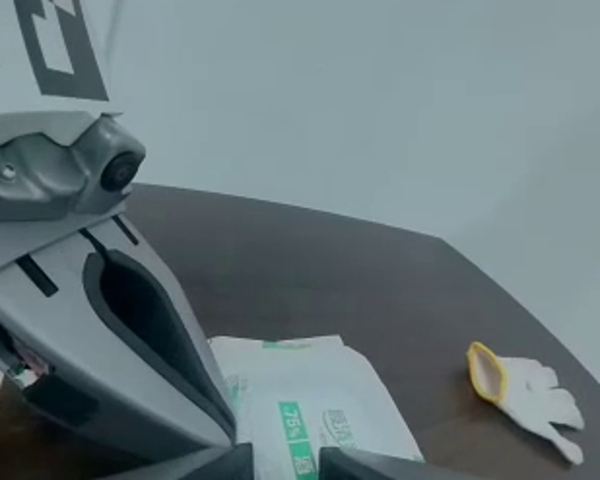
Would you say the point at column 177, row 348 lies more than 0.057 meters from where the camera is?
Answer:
yes
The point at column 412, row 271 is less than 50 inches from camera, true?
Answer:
yes
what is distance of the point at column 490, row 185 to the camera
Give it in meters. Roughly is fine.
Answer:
0.74 meters
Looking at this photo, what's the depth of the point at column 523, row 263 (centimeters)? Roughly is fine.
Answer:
62 centimeters
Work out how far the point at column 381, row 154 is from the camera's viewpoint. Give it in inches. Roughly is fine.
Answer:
38 inches
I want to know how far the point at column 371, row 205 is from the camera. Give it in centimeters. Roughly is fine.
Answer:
102 centimeters
